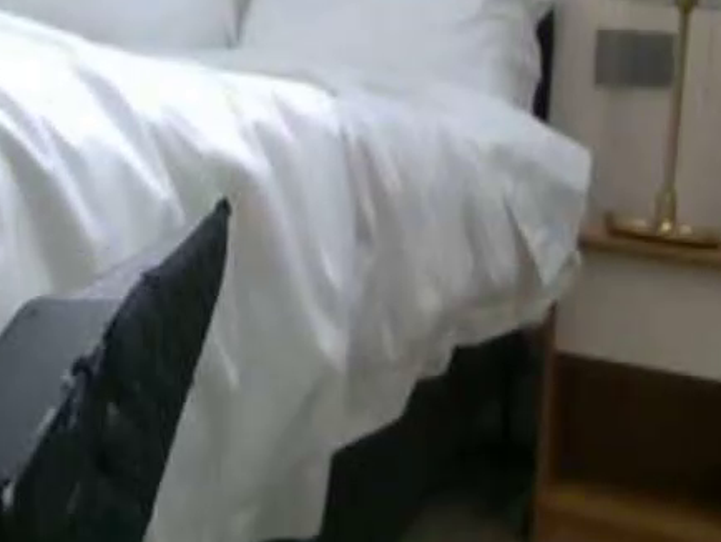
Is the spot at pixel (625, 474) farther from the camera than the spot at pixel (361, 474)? Yes
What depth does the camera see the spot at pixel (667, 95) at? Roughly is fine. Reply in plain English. It's about 1.7 m away.
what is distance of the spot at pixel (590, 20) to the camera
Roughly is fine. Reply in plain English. I'd estimate 1.8 m.
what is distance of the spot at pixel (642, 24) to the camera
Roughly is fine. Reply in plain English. Depth: 1.7 m.
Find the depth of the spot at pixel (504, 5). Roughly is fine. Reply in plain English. That's 1.6 m.
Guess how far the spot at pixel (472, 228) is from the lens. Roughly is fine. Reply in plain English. 1.0 m, roughly.
